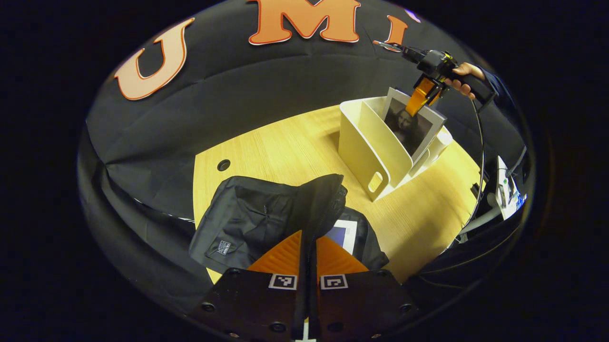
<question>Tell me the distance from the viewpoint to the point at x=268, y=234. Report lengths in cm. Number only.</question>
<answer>30.4</answer>
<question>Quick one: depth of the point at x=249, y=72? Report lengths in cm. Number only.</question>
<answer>32.0</answer>
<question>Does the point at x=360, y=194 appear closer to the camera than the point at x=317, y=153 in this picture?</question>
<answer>Yes.</answer>
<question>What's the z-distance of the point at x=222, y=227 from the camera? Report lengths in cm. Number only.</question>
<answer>30.2</answer>
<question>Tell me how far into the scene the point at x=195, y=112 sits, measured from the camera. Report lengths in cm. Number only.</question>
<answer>35.5</answer>
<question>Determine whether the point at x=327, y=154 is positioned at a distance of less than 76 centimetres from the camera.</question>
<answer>Yes.</answer>
